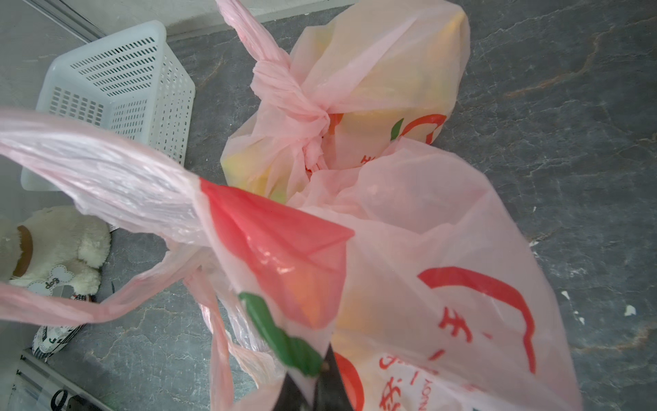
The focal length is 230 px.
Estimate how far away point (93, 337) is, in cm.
45.8
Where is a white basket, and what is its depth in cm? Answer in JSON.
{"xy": [119, 84], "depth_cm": 49.3}
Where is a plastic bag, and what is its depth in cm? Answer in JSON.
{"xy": [363, 86], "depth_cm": 18.9}
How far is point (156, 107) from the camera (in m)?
0.35
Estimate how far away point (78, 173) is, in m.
0.07
